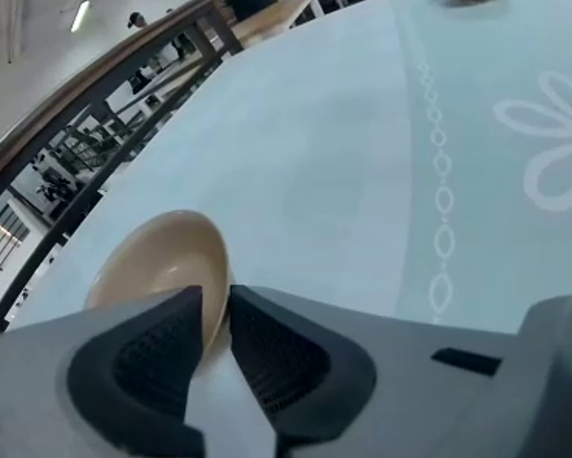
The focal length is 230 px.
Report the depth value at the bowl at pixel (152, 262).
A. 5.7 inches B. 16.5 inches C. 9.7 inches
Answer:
A. 5.7 inches
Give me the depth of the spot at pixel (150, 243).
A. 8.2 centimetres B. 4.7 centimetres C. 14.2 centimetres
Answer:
C. 14.2 centimetres
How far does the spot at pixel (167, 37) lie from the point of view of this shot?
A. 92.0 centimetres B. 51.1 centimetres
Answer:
B. 51.1 centimetres
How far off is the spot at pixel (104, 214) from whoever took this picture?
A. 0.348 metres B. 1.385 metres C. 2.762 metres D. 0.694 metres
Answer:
A. 0.348 metres
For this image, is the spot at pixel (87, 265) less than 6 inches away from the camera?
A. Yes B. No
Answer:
B. No
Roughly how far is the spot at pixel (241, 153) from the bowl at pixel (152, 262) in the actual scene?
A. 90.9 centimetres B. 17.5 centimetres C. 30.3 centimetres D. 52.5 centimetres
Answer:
B. 17.5 centimetres
